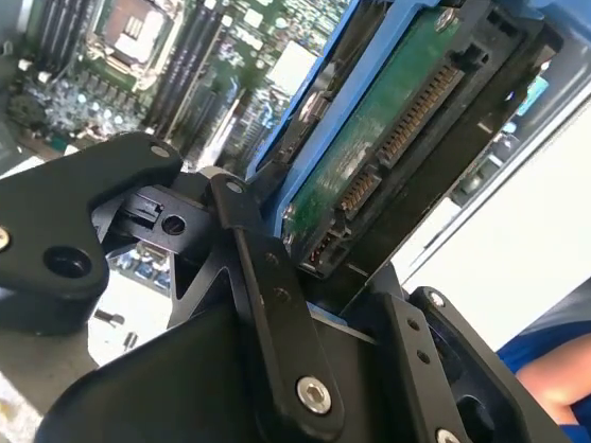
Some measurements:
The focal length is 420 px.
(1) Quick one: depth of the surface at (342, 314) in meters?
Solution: 0.120 meters.
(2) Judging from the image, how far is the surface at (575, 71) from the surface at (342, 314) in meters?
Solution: 0.267 meters.
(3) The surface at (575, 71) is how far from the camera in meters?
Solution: 0.278 meters.
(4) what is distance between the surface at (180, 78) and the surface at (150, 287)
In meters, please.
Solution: 0.298 meters.
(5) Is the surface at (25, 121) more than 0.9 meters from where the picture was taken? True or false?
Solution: False.
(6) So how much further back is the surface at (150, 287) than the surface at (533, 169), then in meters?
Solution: 0.095 meters.
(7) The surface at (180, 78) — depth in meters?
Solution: 0.421 meters.
